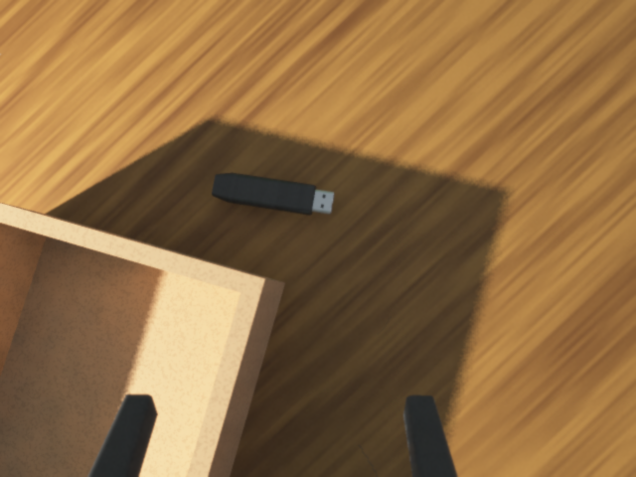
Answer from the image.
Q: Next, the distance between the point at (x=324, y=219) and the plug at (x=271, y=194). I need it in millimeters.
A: It's about 21 millimeters.
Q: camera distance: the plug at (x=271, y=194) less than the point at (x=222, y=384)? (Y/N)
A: N
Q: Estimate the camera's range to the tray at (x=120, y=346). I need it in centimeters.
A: About 18.9 centimeters.
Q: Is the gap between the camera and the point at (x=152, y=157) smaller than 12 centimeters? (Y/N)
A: N
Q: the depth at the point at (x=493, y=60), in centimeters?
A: 18.9 centimeters from the camera.
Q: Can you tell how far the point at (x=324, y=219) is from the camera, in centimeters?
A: It's roughly 18.9 centimeters from the lens.
